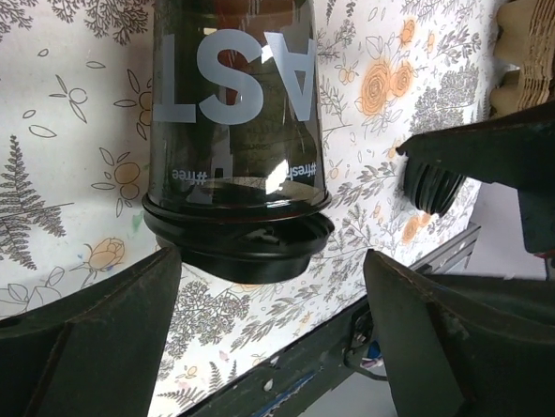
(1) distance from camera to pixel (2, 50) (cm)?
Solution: 13.3 centimeters from the camera.
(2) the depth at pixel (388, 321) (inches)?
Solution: 4.6 inches or so.
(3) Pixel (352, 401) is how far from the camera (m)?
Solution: Looks like 0.547 meters.
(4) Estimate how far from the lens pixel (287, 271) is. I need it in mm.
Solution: About 144 millimeters from the camera.
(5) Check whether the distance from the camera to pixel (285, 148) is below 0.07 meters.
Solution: nope
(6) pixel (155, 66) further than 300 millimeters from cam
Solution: nope
